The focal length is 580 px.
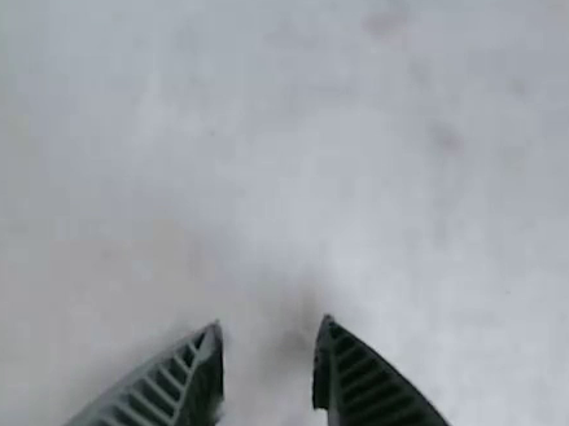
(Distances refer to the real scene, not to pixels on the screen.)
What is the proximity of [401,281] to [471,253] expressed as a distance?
0.016 meters

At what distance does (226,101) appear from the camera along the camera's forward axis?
0.134 m

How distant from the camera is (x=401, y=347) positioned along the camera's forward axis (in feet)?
0.435

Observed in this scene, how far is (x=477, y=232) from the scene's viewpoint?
12.9cm

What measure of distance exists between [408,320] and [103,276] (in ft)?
0.239

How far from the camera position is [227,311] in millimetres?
137

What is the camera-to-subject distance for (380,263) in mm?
132

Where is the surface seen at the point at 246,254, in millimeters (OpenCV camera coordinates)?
(-9, 10, 135)

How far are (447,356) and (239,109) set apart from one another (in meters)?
0.073

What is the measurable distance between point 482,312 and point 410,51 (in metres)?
0.059

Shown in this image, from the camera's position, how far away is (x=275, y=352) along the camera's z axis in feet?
0.446

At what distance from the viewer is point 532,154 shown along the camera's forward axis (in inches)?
5.01

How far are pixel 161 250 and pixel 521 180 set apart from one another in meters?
0.082

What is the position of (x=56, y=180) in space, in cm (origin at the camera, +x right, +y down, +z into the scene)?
(-5.5, -0.8, 13.9)

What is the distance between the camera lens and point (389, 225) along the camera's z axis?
0.131 m

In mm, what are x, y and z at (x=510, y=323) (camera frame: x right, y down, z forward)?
(49, 24, 130)

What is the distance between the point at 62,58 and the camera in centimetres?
13.7
